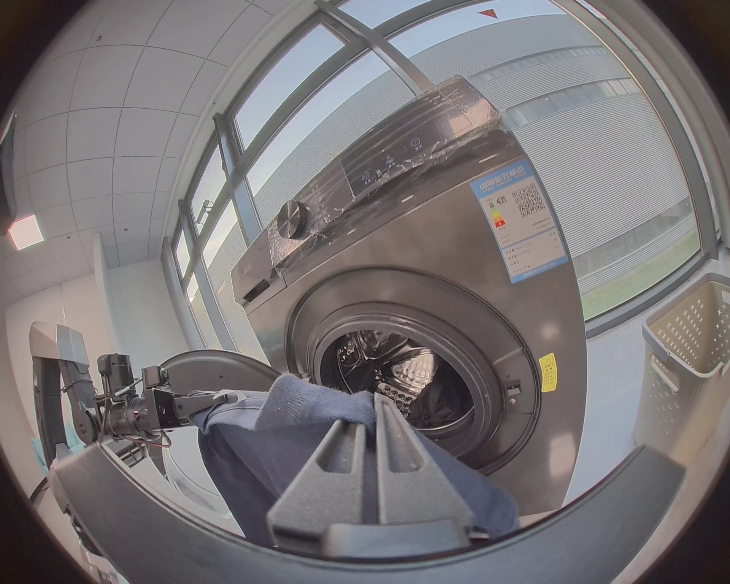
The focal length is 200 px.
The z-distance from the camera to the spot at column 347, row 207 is 232 mm.
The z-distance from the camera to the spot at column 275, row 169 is 1223 mm.
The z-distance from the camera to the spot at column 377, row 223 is 227 mm.
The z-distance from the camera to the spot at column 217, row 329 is 2127 mm.
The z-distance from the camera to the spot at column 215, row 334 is 2204 mm.
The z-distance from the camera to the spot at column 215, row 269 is 1897 mm.
